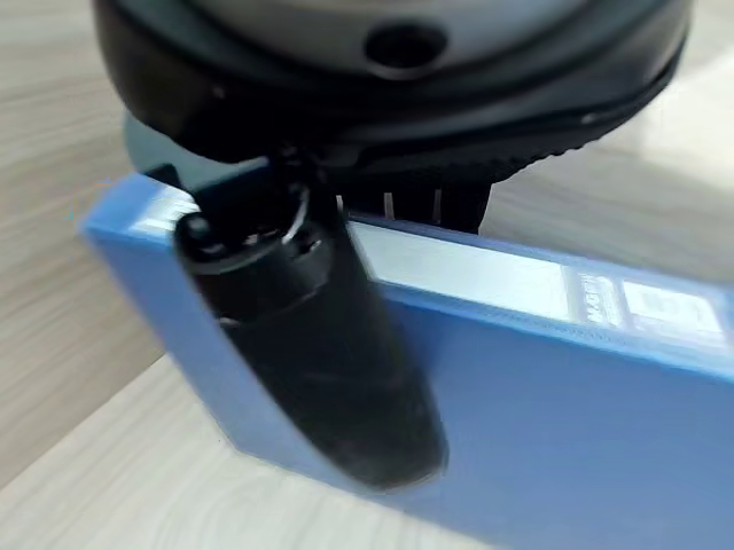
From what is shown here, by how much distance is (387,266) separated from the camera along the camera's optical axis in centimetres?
9.8

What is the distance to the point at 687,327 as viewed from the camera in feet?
0.301

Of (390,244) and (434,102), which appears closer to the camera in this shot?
(434,102)

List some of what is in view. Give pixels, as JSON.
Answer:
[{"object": "blue folder", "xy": [552, 379]}]

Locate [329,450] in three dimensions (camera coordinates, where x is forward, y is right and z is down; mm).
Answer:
(81, -9, 39)

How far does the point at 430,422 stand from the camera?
3.49 inches

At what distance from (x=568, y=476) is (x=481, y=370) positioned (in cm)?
6.3

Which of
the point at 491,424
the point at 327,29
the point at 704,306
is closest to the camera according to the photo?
the point at 327,29

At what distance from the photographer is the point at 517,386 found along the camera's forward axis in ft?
0.337

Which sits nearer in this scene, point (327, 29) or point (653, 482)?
point (327, 29)

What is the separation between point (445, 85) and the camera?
1.81 inches

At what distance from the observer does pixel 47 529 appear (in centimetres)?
21.4

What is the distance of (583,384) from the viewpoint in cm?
9.6

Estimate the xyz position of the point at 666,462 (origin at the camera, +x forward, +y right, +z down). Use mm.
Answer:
(107, 94, 55)

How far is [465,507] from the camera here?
17.4 centimetres

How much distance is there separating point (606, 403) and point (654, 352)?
2.0 cm

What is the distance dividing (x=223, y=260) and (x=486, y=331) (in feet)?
0.226

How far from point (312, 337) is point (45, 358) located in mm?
258
